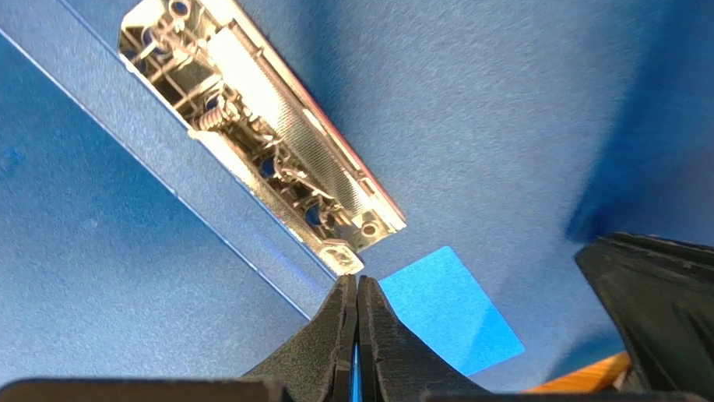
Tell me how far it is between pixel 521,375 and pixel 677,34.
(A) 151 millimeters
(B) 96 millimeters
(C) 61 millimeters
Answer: (A)
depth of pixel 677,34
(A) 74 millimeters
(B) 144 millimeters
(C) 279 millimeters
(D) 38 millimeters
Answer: (B)
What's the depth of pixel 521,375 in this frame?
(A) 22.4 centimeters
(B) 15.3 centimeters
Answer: (A)
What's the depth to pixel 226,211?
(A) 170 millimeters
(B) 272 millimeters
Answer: (A)
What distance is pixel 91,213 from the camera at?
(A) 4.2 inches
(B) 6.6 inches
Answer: (B)
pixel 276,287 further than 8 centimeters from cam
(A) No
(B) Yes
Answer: (B)
